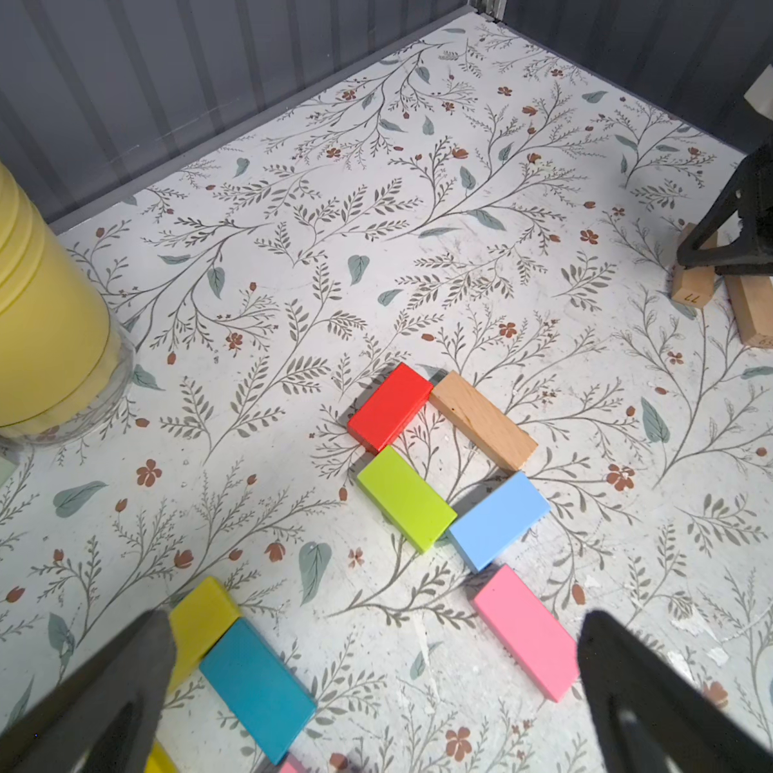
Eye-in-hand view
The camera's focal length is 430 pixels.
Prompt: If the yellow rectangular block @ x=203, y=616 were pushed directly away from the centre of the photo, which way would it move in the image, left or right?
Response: Left.

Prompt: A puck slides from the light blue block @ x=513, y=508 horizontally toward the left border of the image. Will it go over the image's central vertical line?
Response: Yes.

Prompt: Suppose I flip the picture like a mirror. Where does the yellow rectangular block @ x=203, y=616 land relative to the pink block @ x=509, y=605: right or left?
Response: Right.

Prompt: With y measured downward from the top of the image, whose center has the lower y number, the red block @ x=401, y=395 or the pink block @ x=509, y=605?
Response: The red block.

